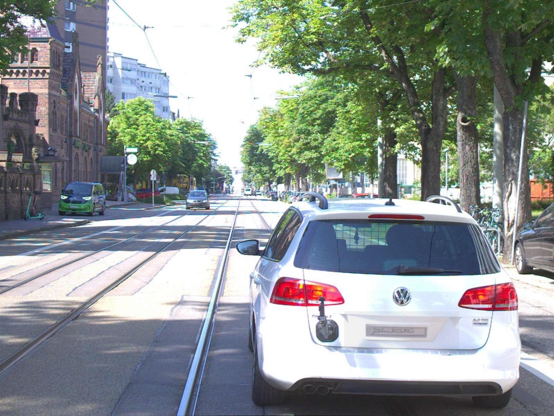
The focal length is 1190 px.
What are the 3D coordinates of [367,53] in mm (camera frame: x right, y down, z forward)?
(3606, -6122, 47448)

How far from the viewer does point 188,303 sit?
1500 centimetres

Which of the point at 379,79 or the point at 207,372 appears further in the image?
the point at 379,79

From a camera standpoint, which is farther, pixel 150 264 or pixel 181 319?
pixel 150 264

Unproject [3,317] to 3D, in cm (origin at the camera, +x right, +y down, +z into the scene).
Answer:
(-308, 123, 1337)

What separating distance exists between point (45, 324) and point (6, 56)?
24492 mm

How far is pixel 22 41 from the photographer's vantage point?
3633 cm

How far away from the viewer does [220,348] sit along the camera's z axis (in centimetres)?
1111

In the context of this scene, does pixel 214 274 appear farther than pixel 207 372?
Yes

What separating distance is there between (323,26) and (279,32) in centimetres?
192

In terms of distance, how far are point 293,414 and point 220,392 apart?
1.37 metres

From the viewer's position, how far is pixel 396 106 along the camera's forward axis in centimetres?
4778

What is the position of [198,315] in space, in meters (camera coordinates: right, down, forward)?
(-0.90, 1.23, 13.73)

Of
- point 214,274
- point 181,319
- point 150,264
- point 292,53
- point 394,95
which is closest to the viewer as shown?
point 181,319

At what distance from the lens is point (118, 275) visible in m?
19.6

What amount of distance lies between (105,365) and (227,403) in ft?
6.16

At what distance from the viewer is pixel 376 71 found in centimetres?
4175

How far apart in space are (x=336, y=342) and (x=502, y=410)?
1.05m

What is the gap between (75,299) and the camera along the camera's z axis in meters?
15.4

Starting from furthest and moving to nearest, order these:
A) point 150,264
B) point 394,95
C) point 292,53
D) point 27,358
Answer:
point 394,95, point 292,53, point 150,264, point 27,358

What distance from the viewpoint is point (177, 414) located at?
26.0 feet

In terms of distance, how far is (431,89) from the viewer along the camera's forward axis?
4027 cm

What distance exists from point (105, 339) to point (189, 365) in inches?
67.8
